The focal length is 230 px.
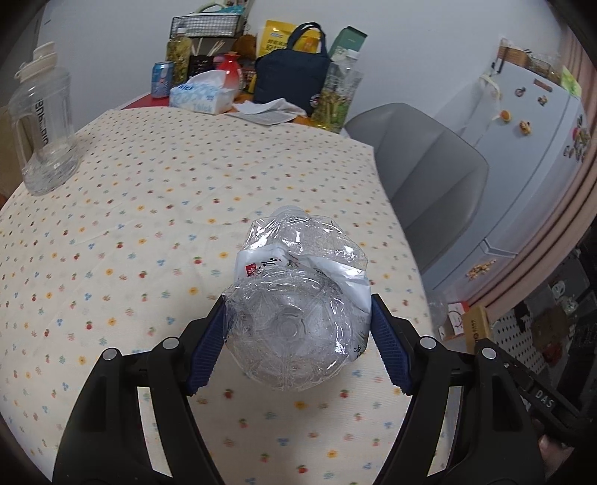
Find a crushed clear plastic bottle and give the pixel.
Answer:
(299, 310)

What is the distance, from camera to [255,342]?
98 millimetres

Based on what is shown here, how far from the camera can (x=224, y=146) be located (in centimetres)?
35.1

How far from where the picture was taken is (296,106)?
55.0 centimetres

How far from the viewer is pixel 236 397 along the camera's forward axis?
13.0cm

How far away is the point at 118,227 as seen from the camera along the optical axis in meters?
0.190

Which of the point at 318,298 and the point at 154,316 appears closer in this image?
the point at 318,298

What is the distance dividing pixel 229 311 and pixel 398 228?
0.294 meters

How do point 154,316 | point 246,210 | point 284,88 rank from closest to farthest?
point 154,316, point 246,210, point 284,88

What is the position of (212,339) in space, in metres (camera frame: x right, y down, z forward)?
(-0.036, 0.042, 0.084)

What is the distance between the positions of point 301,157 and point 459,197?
406 mm

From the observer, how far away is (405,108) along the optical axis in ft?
1.944

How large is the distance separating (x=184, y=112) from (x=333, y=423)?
1.928 feet

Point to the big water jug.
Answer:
(45, 123)

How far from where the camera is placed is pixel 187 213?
23.1 cm

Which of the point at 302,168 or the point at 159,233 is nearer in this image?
the point at 159,233

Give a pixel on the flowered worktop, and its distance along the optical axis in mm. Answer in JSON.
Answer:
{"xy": [149, 224], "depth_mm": 206}

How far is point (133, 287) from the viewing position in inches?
6.22

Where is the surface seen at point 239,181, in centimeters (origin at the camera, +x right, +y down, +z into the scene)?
(-7.7, -7.5, 29.1)
